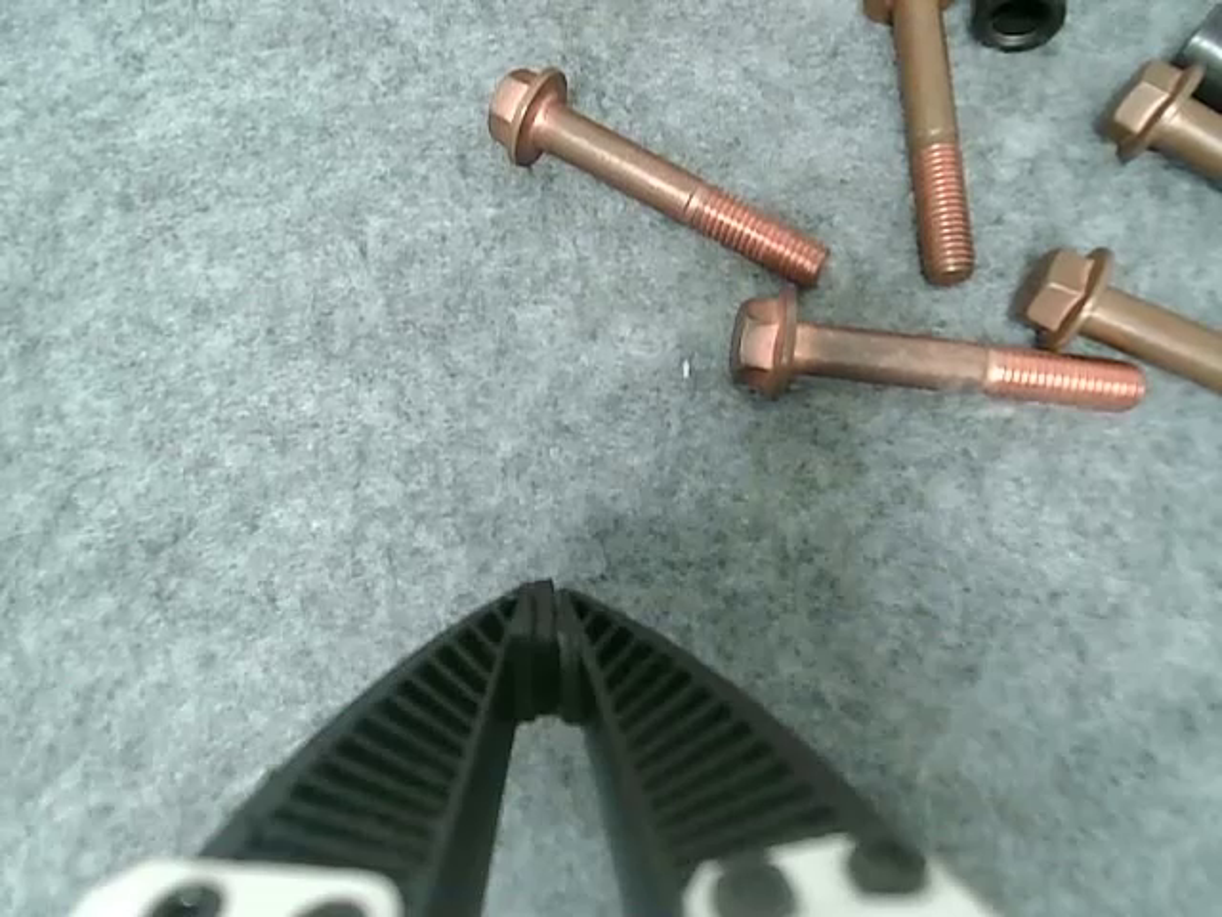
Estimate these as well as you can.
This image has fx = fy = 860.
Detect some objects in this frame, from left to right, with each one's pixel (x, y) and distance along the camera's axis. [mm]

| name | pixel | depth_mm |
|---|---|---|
| copper flange bolt | [529, 113] | 174 |
| copper flange bolt | [770, 344] | 155 |
| copper flange bolt | [938, 178] | 172 |
| copper flange bolt | [1068, 293] | 156 |
| copper flange bolt | [1159, 109] | 167 |

